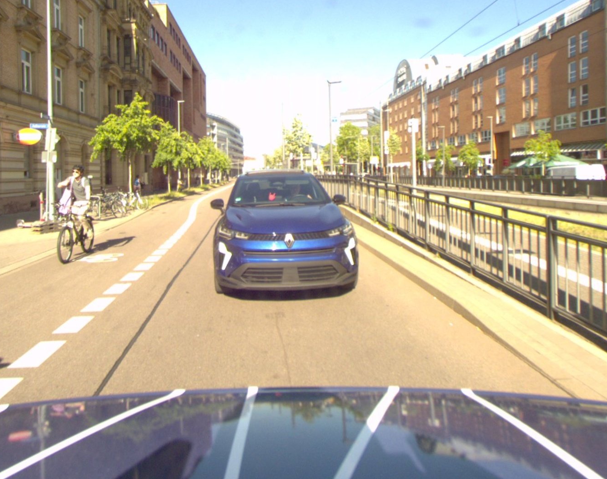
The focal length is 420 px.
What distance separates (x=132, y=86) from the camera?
28506mm

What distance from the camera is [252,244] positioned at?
4643 mm

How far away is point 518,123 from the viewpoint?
5746 centimetres

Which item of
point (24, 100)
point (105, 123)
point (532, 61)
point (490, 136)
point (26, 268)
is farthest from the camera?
point (490, 136)

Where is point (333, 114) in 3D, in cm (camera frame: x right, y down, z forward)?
(108, -485, 1577)

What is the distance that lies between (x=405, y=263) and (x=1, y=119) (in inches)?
652

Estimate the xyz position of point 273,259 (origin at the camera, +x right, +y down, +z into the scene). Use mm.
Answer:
(-363, 195, 4606)

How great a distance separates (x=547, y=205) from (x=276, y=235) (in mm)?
16447

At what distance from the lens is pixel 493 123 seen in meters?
62.7

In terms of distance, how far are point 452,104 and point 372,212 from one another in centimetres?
7315

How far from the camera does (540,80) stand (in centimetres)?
5198

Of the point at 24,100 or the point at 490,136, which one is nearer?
the point at 24,100

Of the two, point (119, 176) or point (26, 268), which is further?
point (119, 176)

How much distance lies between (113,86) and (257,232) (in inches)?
1079

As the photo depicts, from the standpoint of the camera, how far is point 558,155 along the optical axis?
42.8 m

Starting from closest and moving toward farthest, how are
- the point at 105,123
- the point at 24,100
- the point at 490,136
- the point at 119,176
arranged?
1. the point at 24,100
2. the point at 105,123
3. the point at 119,176
4. the point at 490,136

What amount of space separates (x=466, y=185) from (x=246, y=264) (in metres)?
27.4

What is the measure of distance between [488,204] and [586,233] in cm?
849

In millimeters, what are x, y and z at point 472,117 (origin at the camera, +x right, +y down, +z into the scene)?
(26665, -19832, 68312)

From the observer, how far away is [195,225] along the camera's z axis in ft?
45.4

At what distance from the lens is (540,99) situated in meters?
52.3

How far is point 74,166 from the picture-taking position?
21.5 metres

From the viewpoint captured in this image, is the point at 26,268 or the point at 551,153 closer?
the point at 26,268
